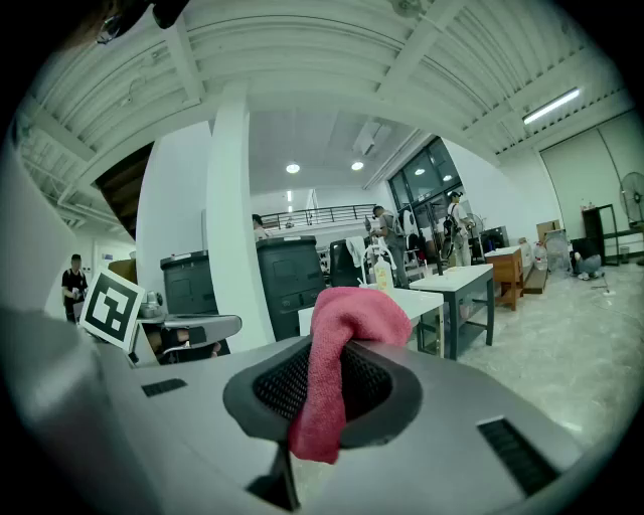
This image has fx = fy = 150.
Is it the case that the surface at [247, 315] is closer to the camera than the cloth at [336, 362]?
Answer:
no
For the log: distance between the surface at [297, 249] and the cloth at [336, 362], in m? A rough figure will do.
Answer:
The 3D distance between the surface at [297, 249] and the cloth at [336, 362] comes to 1.1 metres.
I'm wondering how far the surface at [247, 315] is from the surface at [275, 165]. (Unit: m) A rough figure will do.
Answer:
The distance from the surface at [275, 165] to the surface at [247, 315] is 6.4 metres.
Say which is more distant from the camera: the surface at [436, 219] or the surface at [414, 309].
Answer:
Seen from the camera, of the surface at [436, 219] and the surface at [414, 309] the further one is the surface at [436, 219].
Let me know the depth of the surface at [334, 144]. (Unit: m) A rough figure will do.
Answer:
The surface at [334, 144] appears at a camera distance of 4.9 metres.
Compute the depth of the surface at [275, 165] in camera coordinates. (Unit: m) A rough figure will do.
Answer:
The depth at the surface at [275, 165] is 5.3 metres.
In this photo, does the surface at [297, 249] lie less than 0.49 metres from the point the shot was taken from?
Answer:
no
